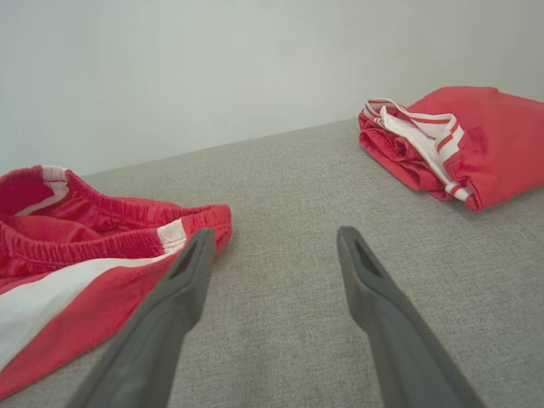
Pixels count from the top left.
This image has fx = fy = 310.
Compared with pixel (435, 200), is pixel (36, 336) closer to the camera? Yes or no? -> yes
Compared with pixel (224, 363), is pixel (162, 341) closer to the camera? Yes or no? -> yes
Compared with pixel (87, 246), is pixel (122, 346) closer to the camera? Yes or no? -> yes
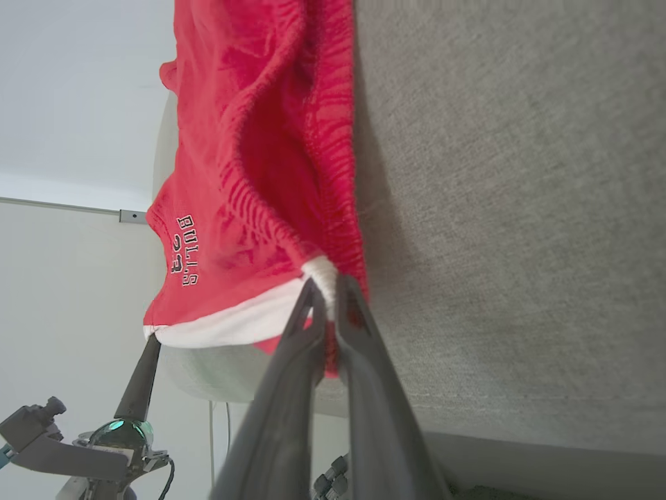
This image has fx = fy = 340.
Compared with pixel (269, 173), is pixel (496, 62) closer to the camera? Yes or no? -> yes
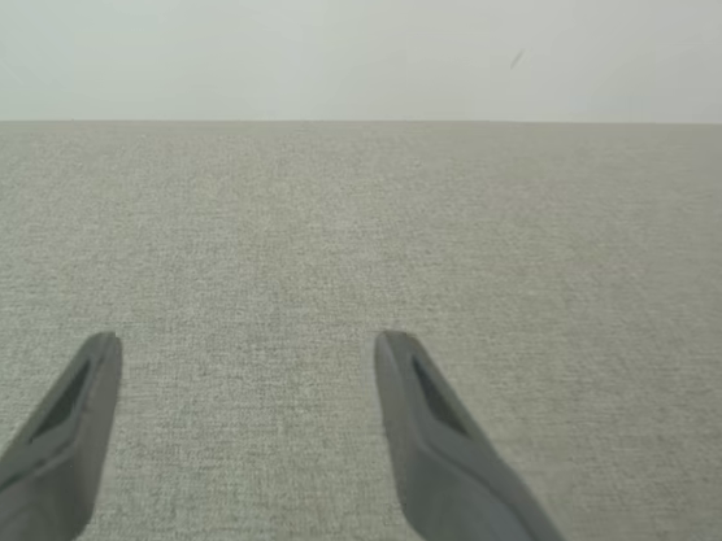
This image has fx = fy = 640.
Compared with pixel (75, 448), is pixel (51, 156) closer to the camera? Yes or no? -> no
